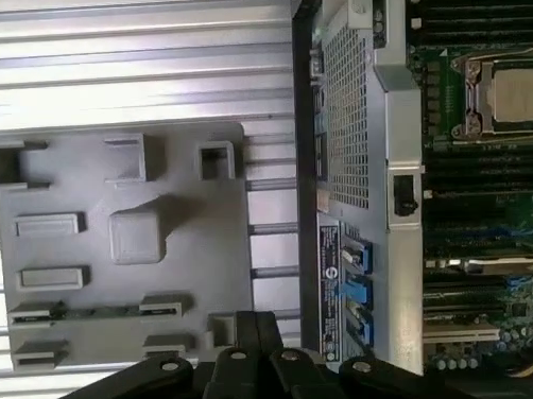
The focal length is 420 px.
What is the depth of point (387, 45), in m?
0.211
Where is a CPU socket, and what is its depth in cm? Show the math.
Location: (513, 92)
Edges: (507, 51), (507, 141)
Apparent span = 141 - 51 = 90 px
Real span: about 7.4 cm
Depth = focal length * real span / apparent span = 420 * 7.4 / 90 = 34.5 cm
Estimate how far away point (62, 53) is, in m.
0.364
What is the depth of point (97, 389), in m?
0.088
